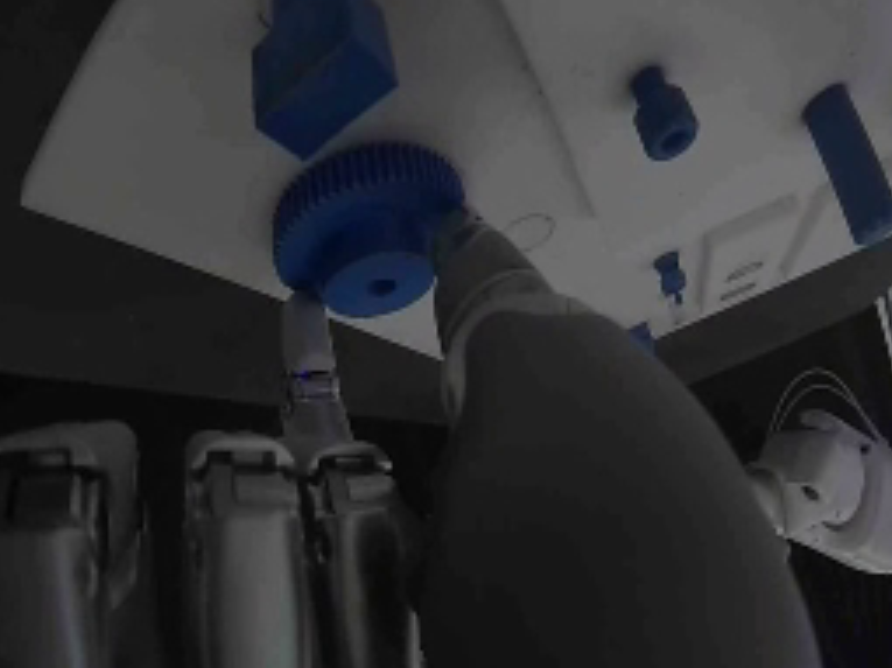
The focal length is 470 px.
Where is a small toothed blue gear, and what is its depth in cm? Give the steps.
Pixel: (355, 232)
Endpoints: (328, 307), (395, 145)
Size in the image = sqrt((395 - 328)^2 + (307 - 145)^2) = 175 px
Physical size: about 4.4 cm
Depth = focal length * physical size / size in the image = 470 * 4.4 / 175 = 11.8 cm
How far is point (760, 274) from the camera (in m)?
0.25
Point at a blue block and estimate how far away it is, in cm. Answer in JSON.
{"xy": [327, 57], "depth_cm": 6.0}
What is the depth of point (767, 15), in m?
0.07
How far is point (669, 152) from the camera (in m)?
0.09
